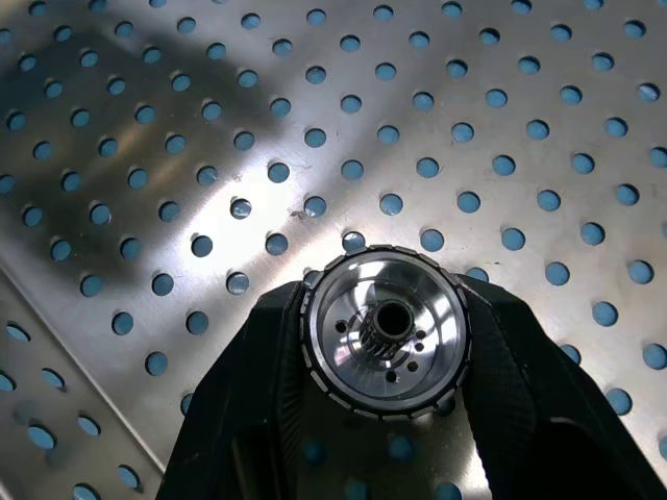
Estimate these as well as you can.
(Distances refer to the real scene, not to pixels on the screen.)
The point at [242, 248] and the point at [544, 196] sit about 0.092 meters from each other.
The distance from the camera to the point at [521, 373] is 0.064 meters.
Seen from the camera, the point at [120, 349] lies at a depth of 0.117 meters.
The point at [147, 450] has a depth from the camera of 0.110 meters.
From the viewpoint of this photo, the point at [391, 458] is 0.104 meters away.
